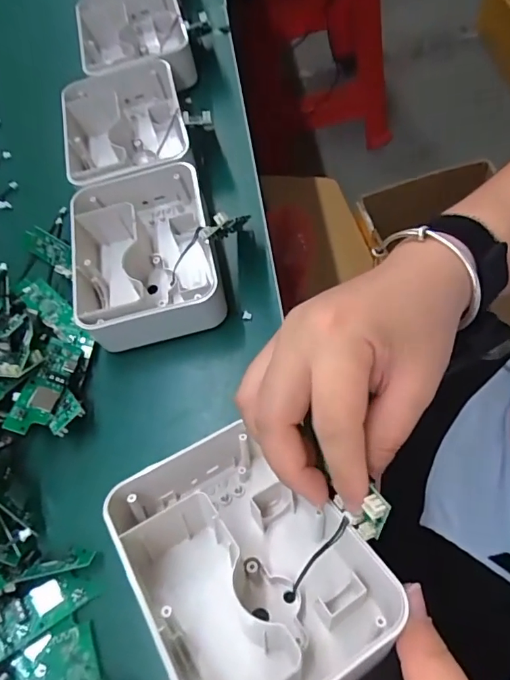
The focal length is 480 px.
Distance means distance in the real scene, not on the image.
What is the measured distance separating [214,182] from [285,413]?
0.888 feet

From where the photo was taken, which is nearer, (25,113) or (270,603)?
(270,603)

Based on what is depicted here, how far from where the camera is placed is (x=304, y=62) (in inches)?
54.92

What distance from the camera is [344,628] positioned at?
8.82 inches

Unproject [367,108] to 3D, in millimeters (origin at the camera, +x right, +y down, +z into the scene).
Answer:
(290, -596, 1227)

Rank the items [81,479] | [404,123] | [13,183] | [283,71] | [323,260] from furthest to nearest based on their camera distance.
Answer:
[404,123], [283,71], [323,260], [13,183], [81,479]

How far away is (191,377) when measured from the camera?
333 mm

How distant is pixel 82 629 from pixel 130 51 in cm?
45.4

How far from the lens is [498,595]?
12.00 inches

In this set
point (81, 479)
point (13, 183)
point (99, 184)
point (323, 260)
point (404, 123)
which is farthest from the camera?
point (404, 123)

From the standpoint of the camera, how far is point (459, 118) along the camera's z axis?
127.0 centimetres

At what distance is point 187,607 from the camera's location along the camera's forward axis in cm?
23.6

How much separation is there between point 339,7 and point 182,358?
1.187m

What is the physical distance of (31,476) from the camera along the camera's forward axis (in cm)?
32.2

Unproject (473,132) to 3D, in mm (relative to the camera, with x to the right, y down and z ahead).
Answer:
(581, -552, 1271)

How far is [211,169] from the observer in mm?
423

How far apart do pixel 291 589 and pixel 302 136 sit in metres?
1.223

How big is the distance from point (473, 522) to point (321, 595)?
0.533ft

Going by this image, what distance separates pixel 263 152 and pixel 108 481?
113.0 centimetres

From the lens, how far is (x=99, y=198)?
376 mm

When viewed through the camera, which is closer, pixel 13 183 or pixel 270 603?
pixel 270 603

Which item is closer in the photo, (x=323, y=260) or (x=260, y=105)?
(x=323, y=260)

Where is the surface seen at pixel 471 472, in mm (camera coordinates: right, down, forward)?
(166, 102, 365)
